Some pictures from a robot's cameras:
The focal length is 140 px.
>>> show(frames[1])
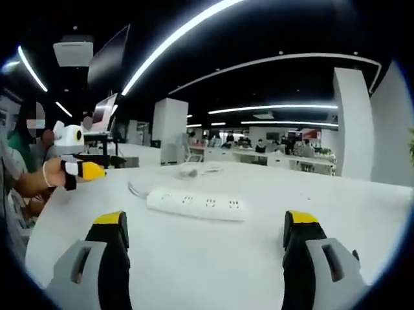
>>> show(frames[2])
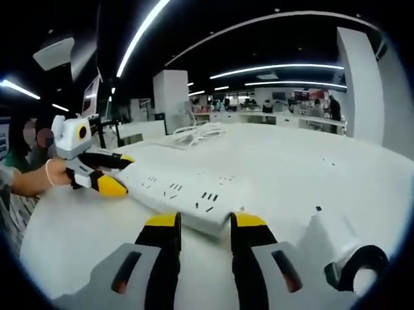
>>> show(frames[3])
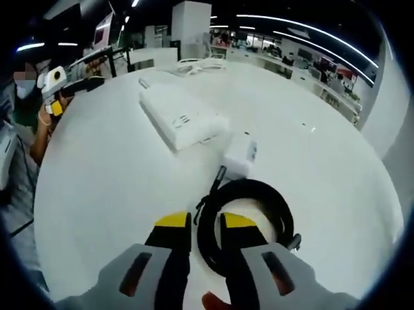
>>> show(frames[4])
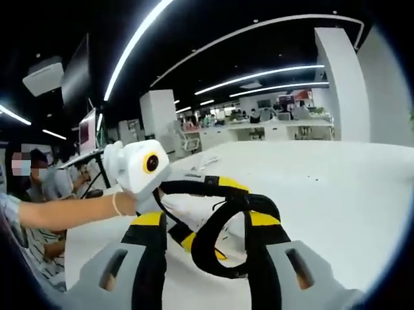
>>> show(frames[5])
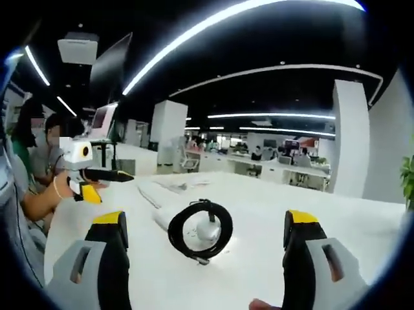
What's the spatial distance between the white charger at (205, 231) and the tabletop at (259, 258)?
Approximately 133 mm

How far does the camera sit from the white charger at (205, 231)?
Approximately 192 mm

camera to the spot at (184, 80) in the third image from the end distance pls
Approximately 394 mm

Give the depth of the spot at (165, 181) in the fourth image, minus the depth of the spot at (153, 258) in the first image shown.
87 mm

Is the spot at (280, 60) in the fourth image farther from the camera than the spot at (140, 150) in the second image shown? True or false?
True

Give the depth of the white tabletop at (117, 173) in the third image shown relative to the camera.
Approximately 150 mm

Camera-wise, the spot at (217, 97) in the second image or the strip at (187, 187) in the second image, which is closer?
The strip at (187, 187) in the second image

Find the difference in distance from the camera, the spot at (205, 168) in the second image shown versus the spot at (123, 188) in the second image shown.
Approximately 113 mm

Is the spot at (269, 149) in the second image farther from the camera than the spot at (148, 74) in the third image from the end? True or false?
False

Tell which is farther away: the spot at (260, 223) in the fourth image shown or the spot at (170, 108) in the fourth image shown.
The spot at (170, 108) in the fourth image shown

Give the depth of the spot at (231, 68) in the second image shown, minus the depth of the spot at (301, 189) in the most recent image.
3476 mm

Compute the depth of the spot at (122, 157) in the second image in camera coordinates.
Approximately 245 mm

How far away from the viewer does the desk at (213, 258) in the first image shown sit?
Approximately 135 mm

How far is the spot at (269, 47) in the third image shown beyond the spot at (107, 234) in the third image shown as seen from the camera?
Approximately 2854 mm

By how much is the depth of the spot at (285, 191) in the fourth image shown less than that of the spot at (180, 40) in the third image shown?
2885 mm

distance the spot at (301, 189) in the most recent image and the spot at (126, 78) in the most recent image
Approximately 4719 mm

